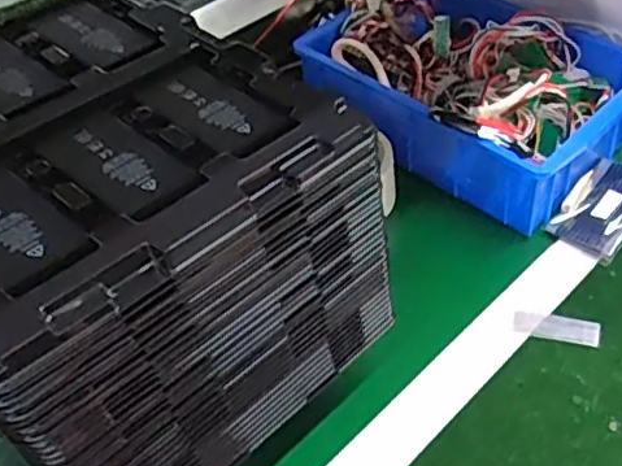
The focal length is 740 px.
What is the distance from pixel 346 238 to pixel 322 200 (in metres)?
0.042

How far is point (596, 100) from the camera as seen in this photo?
0.620 m

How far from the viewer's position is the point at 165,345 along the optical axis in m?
0.361

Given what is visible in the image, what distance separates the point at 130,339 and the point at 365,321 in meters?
0.173

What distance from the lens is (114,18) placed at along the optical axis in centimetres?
50.2

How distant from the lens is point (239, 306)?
15.15 inches

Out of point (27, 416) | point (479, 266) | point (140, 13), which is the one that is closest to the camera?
point (27, 416)

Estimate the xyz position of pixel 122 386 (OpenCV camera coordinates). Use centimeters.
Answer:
(-8.4, 7.1, 35.6)

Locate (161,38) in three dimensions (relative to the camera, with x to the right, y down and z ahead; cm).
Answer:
(-8.7, -11.7, 47.0)

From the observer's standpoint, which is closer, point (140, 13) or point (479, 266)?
point (140, 13)

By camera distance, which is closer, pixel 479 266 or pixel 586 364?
pixel 586 364

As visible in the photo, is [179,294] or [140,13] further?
[140,13]

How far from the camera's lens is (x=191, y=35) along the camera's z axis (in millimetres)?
465

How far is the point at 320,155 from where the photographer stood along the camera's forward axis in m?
0.376

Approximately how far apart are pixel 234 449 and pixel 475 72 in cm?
43.5

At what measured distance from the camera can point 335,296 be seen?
1.438 ft

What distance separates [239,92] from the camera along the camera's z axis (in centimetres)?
42.4

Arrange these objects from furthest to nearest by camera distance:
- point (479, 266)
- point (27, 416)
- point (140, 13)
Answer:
point (479, 266)
point (140, 13)
point (27, 416)

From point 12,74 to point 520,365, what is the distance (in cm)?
38.3

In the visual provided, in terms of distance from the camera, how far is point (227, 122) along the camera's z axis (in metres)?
0.409

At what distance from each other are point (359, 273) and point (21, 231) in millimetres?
181

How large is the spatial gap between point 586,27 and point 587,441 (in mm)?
421

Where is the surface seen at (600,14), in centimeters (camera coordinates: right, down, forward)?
(27.8, -21.0, 67.6)
